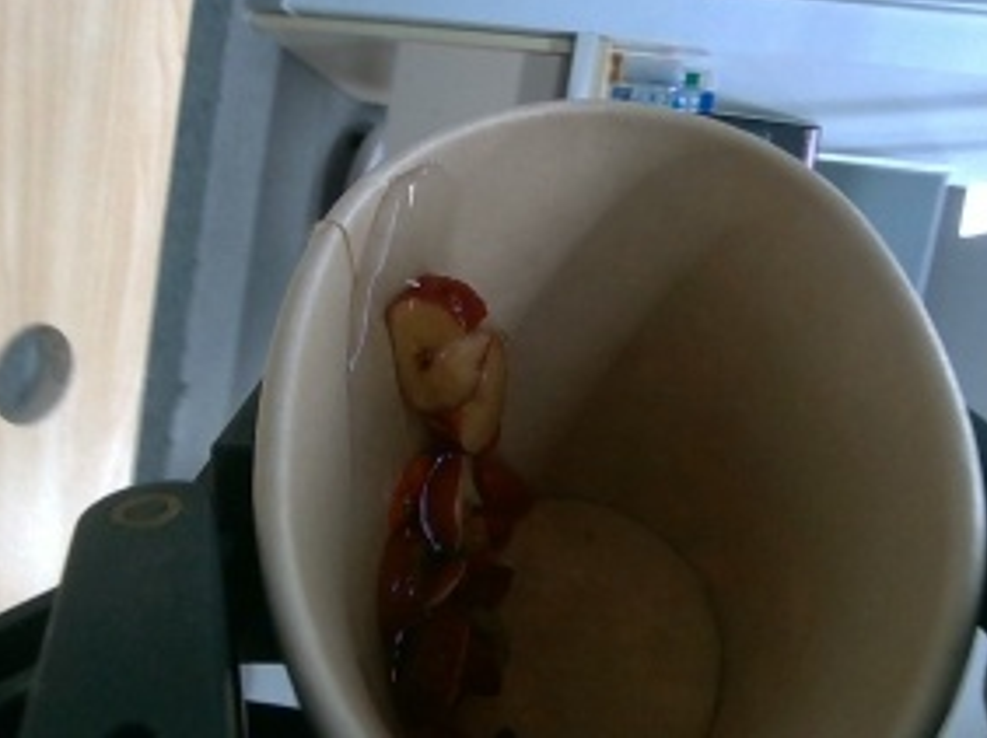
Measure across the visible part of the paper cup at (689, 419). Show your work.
Physical size ~ 7.2 cm
Edge pixels: (260, 419), (964, 419)
Size in pixels = 964 - 260 = 704 px
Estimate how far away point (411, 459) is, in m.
0.113
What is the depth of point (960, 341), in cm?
205.5
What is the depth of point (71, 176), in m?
0.372
